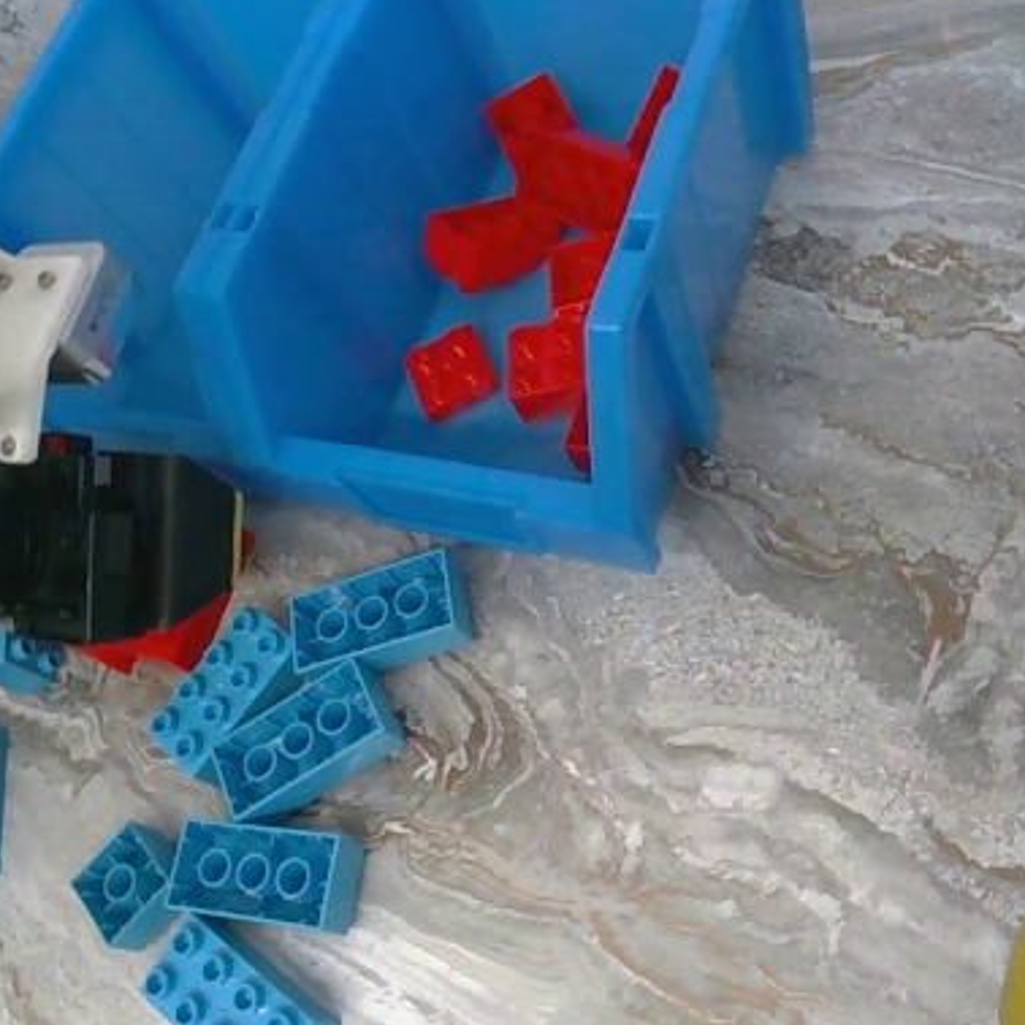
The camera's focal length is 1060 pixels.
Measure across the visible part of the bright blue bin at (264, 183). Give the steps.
Real span: about 30.7 cm
Edge pixels: (6, 122), (749, 253)
Apparent span = sqrt((749 - 6)^2 + (253 - 122)^2) = 754 px
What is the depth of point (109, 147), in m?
0.48
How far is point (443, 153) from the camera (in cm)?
44.2
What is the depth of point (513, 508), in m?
0.35
